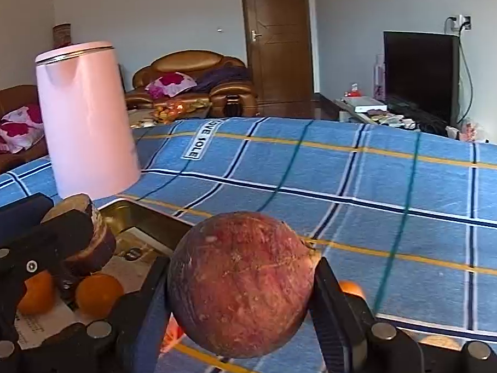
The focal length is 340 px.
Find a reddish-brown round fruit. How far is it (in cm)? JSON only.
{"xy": [241, 271], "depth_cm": 9.4}
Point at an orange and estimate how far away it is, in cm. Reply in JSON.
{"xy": [98, 291], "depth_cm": 22.4}
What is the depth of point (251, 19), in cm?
406.9
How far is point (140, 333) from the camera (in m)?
0.076
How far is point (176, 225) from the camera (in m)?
0.289
